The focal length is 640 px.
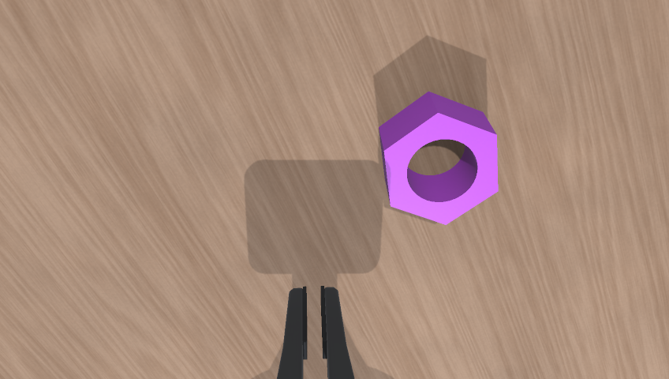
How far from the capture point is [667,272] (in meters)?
0.23

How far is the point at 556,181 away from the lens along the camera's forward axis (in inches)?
8.22

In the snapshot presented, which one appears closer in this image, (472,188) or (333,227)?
(472,188)

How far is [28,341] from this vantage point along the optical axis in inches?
9.24

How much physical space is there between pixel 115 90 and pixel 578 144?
0.14 m

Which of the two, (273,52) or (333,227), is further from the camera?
(333,227)

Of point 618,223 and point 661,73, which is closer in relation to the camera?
point 661,73

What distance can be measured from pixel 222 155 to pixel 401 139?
0.06 meters

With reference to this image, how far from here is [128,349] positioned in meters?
0.24

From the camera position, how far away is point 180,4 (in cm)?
17.8

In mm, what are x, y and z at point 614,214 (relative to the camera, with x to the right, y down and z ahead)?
(94, 8, 215)

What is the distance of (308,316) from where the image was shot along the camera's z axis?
0.23 metres

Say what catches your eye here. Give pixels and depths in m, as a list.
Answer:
- nut (450,184): 0.198 m

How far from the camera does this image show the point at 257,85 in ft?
0.62

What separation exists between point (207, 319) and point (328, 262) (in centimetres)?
5.0

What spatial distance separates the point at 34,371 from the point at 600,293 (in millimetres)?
211

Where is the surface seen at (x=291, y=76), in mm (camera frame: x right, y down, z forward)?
(-13, -33, 189)

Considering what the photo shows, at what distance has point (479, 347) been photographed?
243mm
